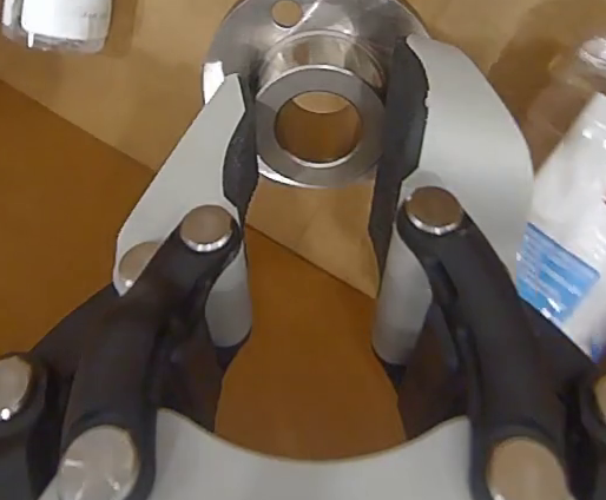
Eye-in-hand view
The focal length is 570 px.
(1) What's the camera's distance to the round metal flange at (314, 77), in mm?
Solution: The depth is 124 mm.
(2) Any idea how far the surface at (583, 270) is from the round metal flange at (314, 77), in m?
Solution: Looks like 0.105 m.
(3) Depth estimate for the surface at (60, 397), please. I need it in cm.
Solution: Close to 7.9 cm.
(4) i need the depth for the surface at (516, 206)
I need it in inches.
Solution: Looks like 3.8 in.
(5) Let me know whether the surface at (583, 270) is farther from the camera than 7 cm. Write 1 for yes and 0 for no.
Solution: 1
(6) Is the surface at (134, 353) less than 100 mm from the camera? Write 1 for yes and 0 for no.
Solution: 1
